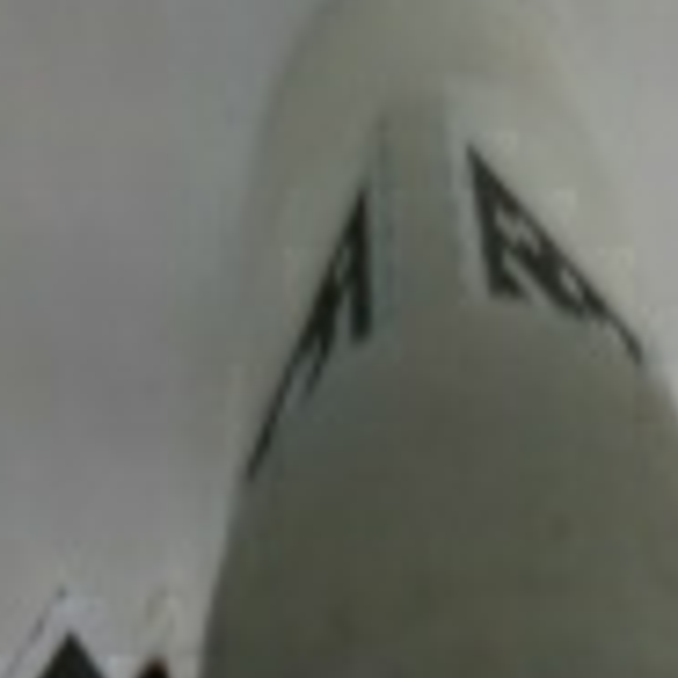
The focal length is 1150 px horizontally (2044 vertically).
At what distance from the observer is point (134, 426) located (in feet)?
0.481

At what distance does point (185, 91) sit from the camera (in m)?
0.136

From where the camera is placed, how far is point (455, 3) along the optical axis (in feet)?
0.377

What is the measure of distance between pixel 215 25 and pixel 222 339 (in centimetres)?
2.3

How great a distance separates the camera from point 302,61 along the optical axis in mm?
129

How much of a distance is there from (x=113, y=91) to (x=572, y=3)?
5.5 cm

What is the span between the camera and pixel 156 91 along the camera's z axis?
0.447 ft

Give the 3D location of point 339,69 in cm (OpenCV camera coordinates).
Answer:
(0.0, -1.5, 11.1)

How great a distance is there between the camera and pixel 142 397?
0.479 ft

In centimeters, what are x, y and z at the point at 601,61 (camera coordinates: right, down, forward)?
(3.2, -1.9, 13.7)

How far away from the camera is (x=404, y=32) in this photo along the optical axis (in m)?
0.109

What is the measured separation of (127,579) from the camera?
152mm

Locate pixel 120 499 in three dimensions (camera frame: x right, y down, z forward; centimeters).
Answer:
(-2.8, 1.1, 14.9)

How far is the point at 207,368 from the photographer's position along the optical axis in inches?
5.71
